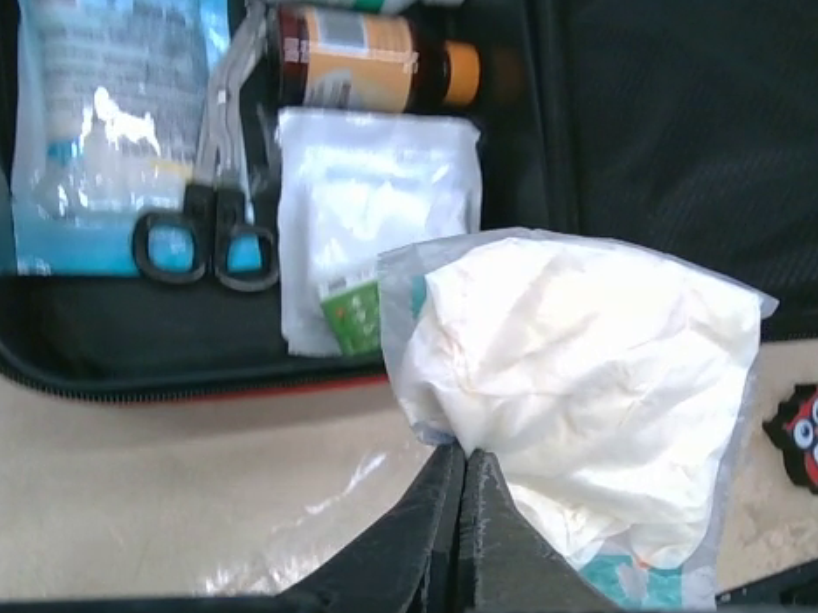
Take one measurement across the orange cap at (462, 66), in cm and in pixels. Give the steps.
Actual size ≈ 3.0 cm
Edges: (461, 105), (463, 44)
Apparent size = sqrt((463 - 461)^2 + (105 - 44)^2) = 61 px
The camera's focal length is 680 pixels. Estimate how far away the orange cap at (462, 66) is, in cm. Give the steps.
Depth = focal length * actual size / apparent size = 680 * 3.0 / 61 = 33.4 cm
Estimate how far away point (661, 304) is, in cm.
14.5
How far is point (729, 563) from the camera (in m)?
0.431
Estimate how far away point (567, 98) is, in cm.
30.0
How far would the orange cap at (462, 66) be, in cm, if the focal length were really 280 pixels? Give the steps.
Depth = focal length * actual size / apparent size = 280 * 3.0 / 61 = 13.8 cm
